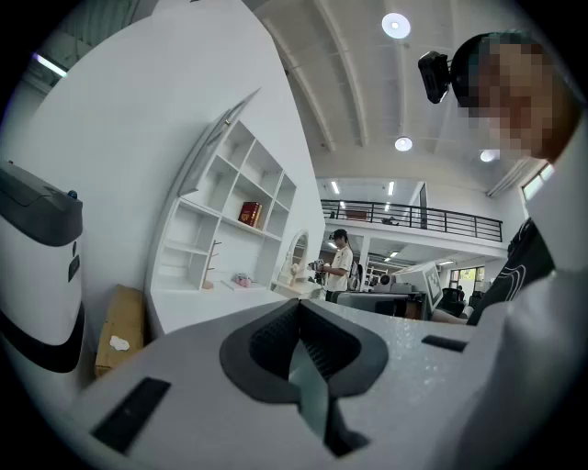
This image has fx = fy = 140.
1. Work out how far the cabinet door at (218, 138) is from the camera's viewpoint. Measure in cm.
approximately 48 cm
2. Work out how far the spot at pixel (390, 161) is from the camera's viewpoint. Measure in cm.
approximately 464 cm
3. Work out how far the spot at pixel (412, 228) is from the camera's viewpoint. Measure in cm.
approximately 371 cm
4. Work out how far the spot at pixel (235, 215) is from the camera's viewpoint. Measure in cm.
approximately 113 cm
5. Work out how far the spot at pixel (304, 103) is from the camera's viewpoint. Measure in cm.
approximately 374 cm
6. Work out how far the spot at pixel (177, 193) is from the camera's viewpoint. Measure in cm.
approximately 56 cm
